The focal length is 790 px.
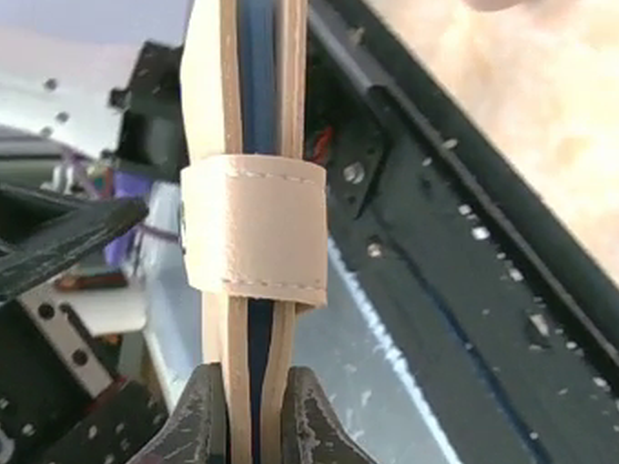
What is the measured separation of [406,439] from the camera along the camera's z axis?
504 millimetres

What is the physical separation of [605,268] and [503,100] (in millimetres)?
107

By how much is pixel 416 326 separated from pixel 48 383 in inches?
10.92

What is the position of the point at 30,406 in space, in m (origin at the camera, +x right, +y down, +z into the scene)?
(-0.091, 0.057, 0.251)

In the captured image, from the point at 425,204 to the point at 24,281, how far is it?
1.037 ft

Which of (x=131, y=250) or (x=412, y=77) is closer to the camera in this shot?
(x=412, y=77)

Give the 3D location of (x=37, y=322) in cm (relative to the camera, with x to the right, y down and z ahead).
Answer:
(-9.1, 3.0, 25.9)

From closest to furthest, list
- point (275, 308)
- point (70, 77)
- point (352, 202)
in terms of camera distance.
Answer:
1. point (275, 308)
2. point (70, 77)
3. point (352, 202)

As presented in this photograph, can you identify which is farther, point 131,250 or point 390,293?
point 131,250

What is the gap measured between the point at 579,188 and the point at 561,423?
115 millimetres

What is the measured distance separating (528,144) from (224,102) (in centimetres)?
30.3

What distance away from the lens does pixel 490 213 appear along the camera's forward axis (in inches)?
17.31

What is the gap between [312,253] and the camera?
12.0 centimetres

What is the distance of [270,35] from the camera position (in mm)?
130

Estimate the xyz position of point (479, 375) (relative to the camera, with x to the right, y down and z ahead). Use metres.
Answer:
(0.094, 0.080, 0.435)

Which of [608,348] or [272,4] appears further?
[608,348]

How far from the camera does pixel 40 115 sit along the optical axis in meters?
0.497

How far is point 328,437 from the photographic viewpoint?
0.341 ft

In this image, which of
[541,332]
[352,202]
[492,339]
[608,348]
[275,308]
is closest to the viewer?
[275,308]

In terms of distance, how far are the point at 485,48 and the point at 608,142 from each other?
0.099m

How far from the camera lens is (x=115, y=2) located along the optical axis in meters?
0.805

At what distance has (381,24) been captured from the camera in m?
0.531

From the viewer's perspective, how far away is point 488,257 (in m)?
0.428
